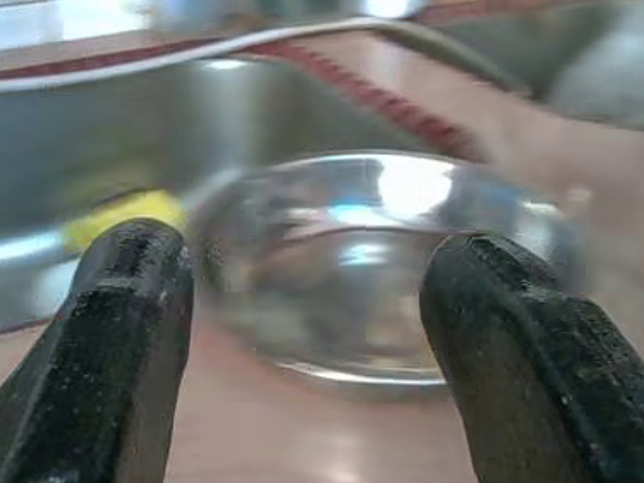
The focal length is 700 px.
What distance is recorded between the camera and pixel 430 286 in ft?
0.363

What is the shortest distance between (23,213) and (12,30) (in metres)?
0.159

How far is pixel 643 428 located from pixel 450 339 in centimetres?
3.7

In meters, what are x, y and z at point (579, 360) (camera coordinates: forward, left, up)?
(0.072, -0.026, -0.012)

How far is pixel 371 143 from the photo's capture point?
0.471 m

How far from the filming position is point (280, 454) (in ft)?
0.658

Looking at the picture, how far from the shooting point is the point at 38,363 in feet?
0.216

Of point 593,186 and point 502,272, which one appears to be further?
point 593,186

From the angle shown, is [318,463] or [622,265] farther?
[622,265]

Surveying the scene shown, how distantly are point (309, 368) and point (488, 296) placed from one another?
5.29 inches

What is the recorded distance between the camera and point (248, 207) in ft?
0.904

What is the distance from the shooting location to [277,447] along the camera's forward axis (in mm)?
202

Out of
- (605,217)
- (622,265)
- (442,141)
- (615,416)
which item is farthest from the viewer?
(442,141)

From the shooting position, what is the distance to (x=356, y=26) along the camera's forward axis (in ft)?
1.954

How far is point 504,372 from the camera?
8.2 centimetres

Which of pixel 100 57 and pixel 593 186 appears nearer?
pixel 593 186

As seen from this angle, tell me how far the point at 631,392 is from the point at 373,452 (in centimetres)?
14.2

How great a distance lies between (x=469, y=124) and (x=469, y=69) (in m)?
0.304

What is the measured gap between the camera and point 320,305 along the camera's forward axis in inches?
10.19

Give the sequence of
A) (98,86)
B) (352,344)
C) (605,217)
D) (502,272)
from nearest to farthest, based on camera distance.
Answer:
1. (502,272)
2. (352,344)
3. (605,217)
4. (98,86)

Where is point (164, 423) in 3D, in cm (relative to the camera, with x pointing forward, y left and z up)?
(8.1, 1.9, -2.1)

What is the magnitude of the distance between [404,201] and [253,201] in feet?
0.220

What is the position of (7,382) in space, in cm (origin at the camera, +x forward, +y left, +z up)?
(6.6, 3.1, -1.4)
